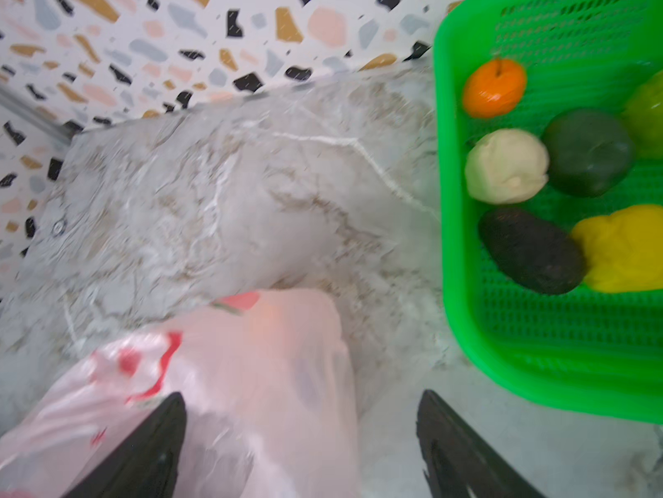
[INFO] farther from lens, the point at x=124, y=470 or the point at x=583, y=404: The point at x=583, y=404.
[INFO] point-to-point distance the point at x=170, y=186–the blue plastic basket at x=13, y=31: Not in view.
